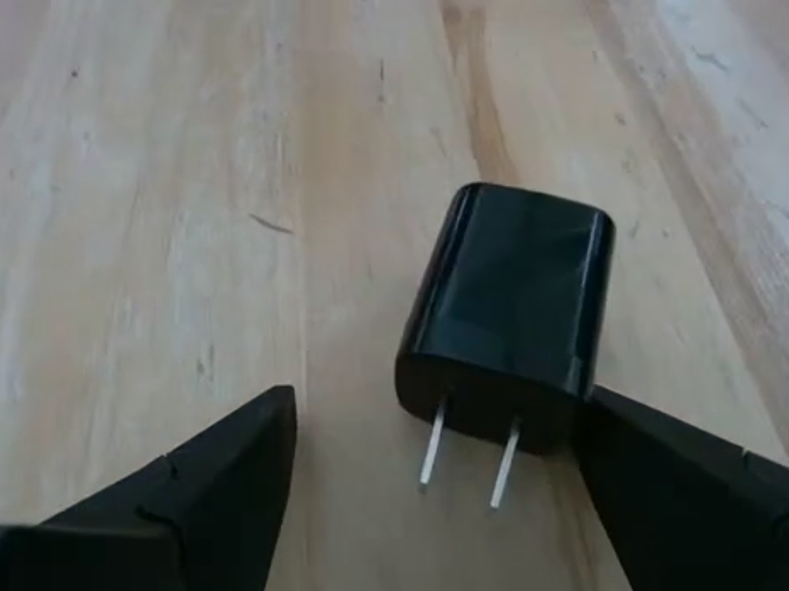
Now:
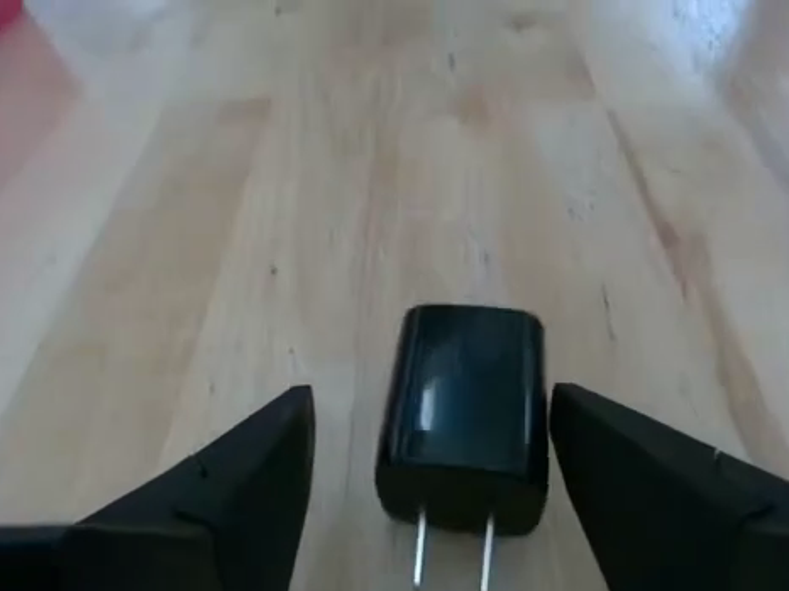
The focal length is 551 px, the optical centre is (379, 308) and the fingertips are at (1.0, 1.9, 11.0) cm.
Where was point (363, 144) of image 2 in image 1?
out of view
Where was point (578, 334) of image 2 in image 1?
[349, 103]
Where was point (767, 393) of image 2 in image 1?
[507, 134]
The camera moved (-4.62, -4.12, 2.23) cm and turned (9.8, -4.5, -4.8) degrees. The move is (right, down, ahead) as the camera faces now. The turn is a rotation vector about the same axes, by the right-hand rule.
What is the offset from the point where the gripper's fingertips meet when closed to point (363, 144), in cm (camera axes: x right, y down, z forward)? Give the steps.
In image 1: out of view, so can't triangulate
Estimated depth ≈ 21.8 cm
Right of the camera = (x - centre x) × depth / focal length = (363 - 379) × 21.8 / 551 = -0.6 cm
Down from the camera = (y - centre y) × depth / focal length = (144 - 308) × 21.8 / 551 = -6.5 cm
From the fingertips = (right, down, depth) - fingertips = (-0.6, -6.5, 21.8) - (1.0, 1.9, 11.0) = (-1.6, -8.4, 10.8) cm
Between the fingers? no
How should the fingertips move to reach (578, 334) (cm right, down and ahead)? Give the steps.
In image 1: (349, 103)
Lens distortion: small
Corrected for the turn = (349, 103) rotated by (-9.8, 4.5, 4.8) degrees = (405, 205)
Shift in x = 405 - 578 = -173 px
Pixels from centre = 405 - 379 = 26 px
Depth = (focal length × move right - pixels from centre × move ahead) / shift = (551 × (-4.62) - 26 × 2.23) / (-173) = (-2545.62 - 57.98) / (-173) = -2603.6 / (-173) = 15.0 cm
Right of the camera = (x - centre x) × depth / focal length = (578 - 379) × 15.0 / 551 = 5.4 cm
Down from the camera = (y - centre y) × depth / focal length = (334 - 308) × 15.0 / 551 = 0.7 cm
From the fingertips = (right, down, depth) - fingertips = (5.4, 0.7, 15.0) - (1.0, 1.9, 11.0) = (4.4, -1.2, 4.0) cm
Between the fingers? no
